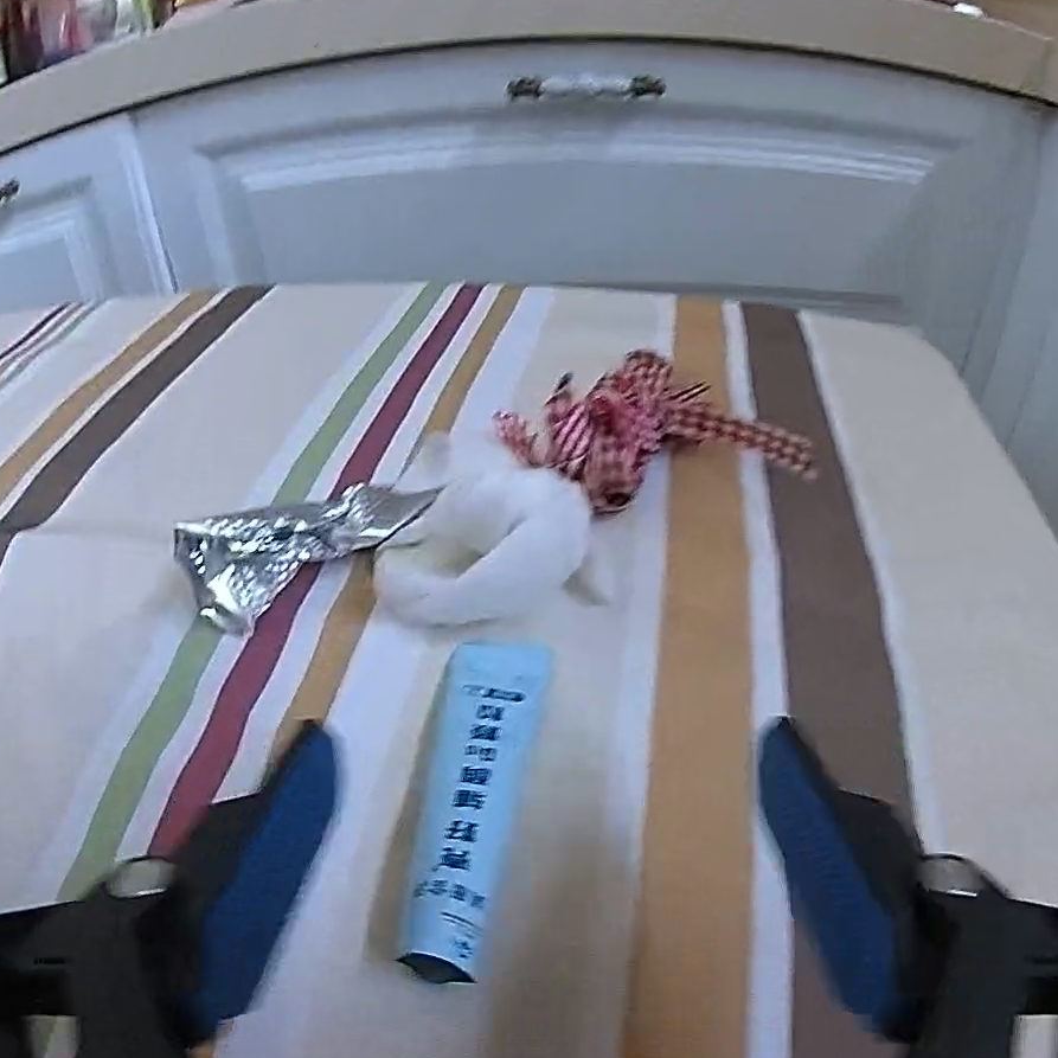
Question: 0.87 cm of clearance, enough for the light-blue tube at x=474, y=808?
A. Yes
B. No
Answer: B.

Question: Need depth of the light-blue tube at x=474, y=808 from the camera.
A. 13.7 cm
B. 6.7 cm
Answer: A.

